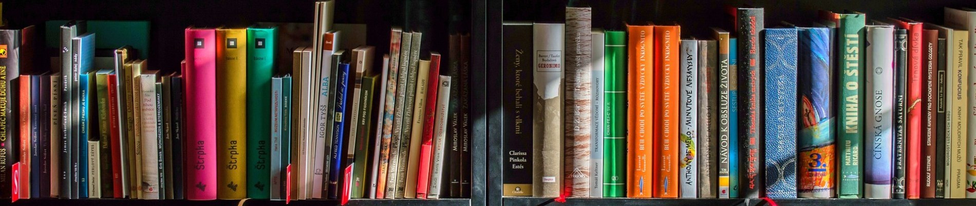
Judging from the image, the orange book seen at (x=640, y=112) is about 0.7ft long.
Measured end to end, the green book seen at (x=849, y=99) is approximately 0.8ft.
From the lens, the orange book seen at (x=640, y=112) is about 5.7ft away.
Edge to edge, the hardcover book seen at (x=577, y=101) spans 0.5ft.
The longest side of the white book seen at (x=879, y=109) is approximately 0.7ft.
